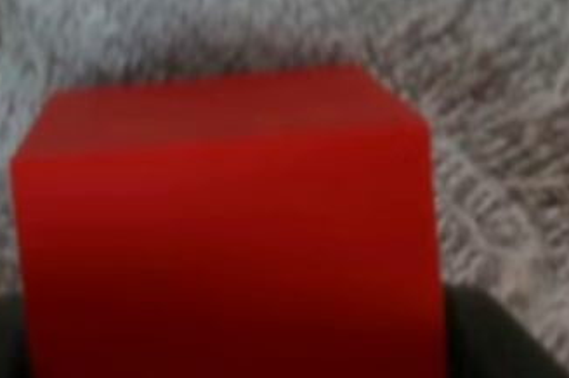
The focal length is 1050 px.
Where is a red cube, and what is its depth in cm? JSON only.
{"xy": [229, 252], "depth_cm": 9.7}
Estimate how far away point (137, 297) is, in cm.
9.7
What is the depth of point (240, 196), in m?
0.096
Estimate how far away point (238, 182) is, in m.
0.096
